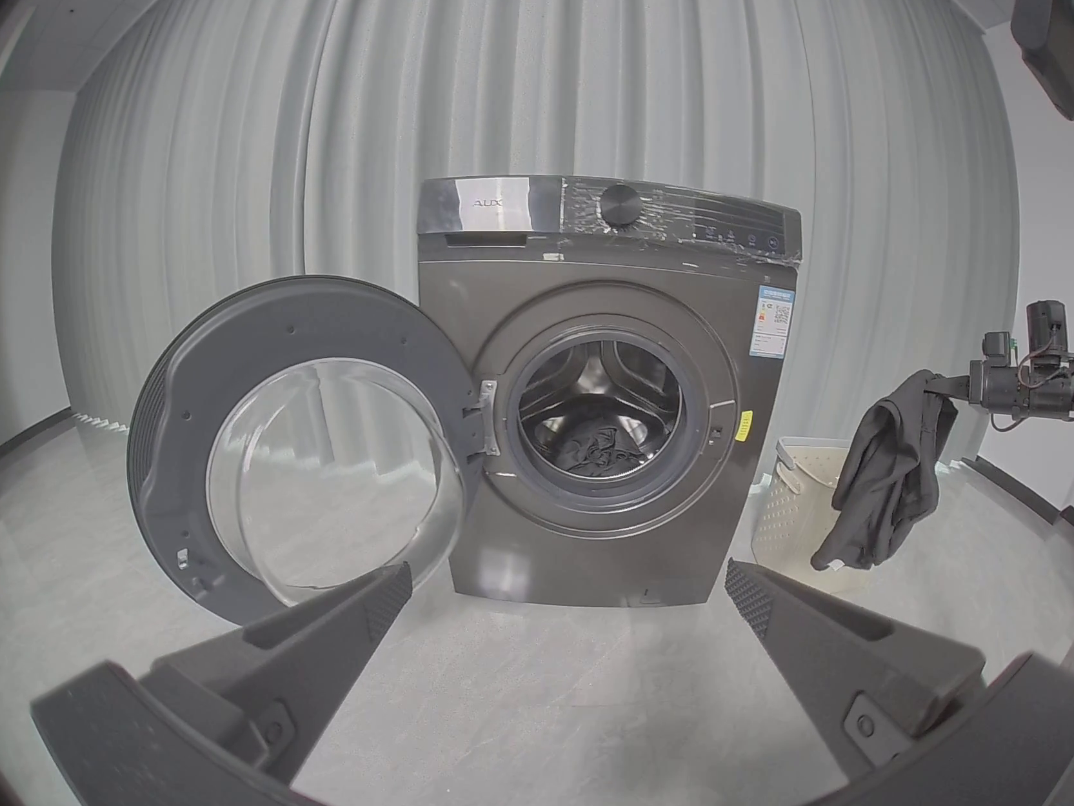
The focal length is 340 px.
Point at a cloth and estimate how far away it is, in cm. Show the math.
Location: (598, 449)
Opposite edges: (556, 456), (634, 440)
Apparent span = sqrt((634 - 556)^2 + (456 - 440)^2) = 80 px
True span: about 18.9 cm
Distance from the camera = focal length * true span / apparent span = 340 * 18.9 / 80 = 80.3 cm
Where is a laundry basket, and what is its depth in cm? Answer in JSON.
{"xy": [796, 521], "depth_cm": 67.1}
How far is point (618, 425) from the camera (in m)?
0.791
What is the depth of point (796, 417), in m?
1.121
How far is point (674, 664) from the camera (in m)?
0.571
